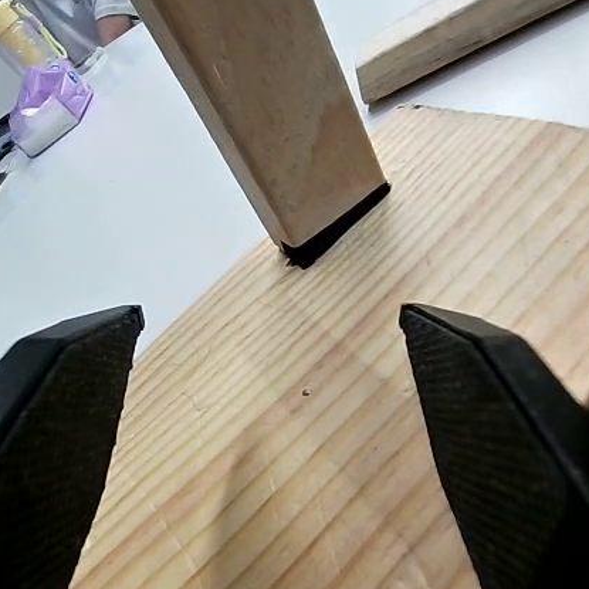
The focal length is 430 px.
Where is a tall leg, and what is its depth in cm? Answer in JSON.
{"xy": [246, 75], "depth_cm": 13.2}
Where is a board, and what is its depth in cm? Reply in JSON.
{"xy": [361, 389], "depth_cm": 11.6}
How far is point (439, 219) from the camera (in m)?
0.14
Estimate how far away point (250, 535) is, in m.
0.11
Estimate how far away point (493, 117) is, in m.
0.15
